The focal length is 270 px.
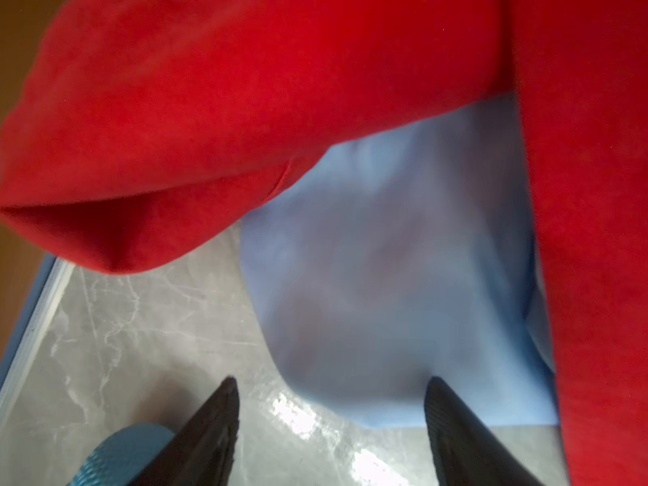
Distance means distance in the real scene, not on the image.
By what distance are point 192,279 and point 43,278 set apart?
0.10m

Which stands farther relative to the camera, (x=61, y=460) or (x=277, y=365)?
(x=61, y=460)

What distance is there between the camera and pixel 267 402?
141 mm

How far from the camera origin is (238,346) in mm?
145

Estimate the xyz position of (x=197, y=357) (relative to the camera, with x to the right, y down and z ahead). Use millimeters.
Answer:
(-67, 57, 150)

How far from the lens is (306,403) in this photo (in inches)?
5.37

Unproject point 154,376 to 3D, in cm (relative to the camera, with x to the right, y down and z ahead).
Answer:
(-9.2, 6.8, 15.5)

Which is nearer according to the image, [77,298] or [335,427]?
[335,427]

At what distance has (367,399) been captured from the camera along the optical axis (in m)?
0.10

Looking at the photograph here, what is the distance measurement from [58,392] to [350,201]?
0.20 meters

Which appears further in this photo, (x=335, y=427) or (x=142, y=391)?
(x=142, y=391)

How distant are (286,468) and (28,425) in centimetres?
16.3

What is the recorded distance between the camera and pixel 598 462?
90 millimetres

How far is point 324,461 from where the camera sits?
135mm

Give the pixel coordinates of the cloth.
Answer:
[397, 274]

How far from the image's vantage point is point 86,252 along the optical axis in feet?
0.27

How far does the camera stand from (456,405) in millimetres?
76
